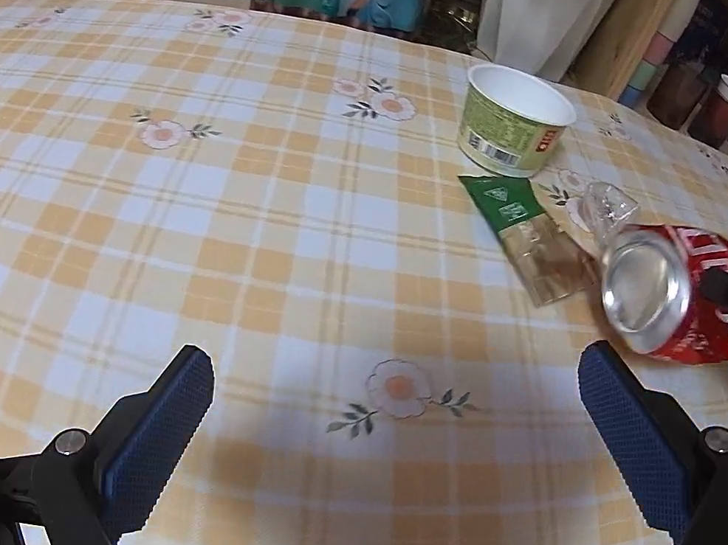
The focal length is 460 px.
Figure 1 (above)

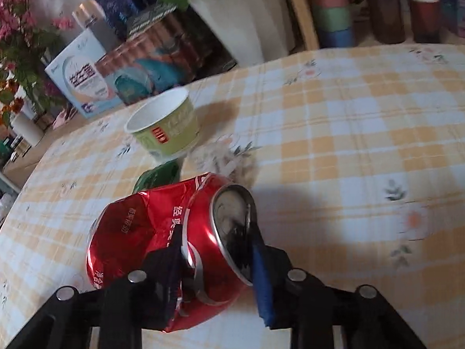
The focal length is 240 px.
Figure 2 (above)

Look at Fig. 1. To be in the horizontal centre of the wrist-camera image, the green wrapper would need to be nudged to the left.
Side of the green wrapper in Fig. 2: left.
